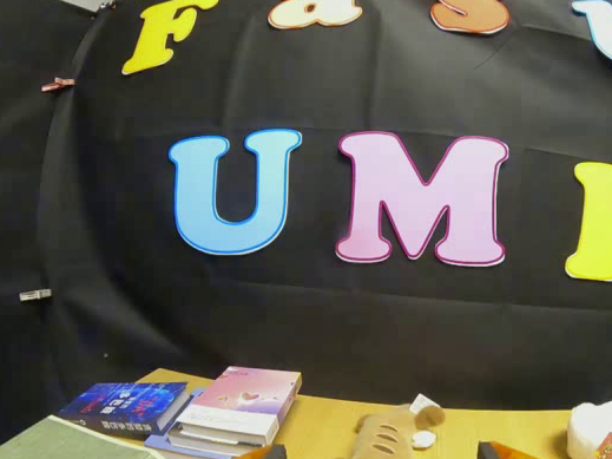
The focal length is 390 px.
The camera sees the point at (576, 258) at a depth of 71.3 centimeters.
Along the camera's viewing axis, the tan bread-shaped plush toy at (385, 450) is 47.8 centimeters out.
The z-distance from the camera to the point at (382, 419) is 56.8 centimeters.
Of the point at (85, 141) and the point at (541, 281), the one sitting further away is the point at (85, 141).
